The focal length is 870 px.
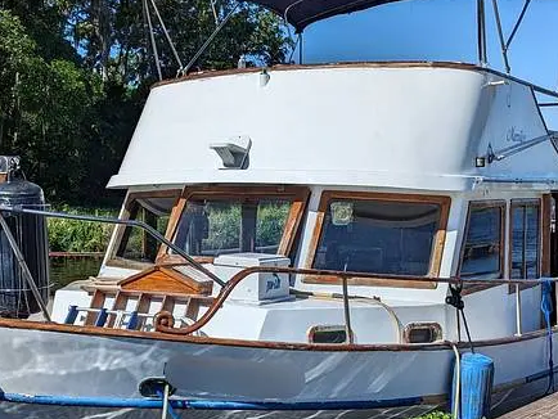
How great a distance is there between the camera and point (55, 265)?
2055cm

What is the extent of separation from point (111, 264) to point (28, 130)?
2701cm

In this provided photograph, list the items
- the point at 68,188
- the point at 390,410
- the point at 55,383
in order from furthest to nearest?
the point at 68,188, the point at 390,410, the point at 55,383

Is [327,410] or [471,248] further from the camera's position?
[471,248]

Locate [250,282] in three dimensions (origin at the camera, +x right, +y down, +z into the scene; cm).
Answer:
(-22, 56, 662)

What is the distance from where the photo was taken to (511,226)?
8.68 metres

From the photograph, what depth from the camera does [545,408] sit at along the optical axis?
7.00m

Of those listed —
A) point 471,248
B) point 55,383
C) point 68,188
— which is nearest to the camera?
point 55,383

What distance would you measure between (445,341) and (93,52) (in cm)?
3656

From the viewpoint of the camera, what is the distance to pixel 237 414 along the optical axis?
5940mm

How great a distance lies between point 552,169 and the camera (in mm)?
9821

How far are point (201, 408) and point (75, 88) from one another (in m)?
27.8

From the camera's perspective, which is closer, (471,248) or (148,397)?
(148,397)

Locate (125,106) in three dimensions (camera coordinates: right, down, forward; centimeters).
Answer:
(-706, -469, 3997)

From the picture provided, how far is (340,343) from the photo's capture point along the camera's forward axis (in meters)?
6.48

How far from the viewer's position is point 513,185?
8478 mm

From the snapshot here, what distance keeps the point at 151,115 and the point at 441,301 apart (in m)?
3.49

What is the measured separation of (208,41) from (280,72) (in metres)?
2.75

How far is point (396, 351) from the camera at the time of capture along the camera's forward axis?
21.7ft

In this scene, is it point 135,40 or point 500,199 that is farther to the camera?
point 135,40

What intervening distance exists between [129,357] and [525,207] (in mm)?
5046

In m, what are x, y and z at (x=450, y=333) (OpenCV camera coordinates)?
(1.44, 1.05, 7.35)

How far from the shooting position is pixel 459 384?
22.8ft
